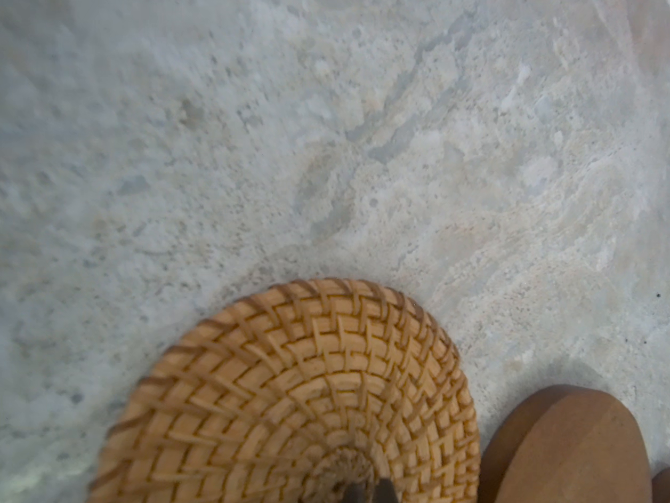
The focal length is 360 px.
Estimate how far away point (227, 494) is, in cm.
7.9
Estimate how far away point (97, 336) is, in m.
0.072
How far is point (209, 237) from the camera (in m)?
0.082
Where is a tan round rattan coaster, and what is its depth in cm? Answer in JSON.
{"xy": [280, 412], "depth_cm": 8.4}
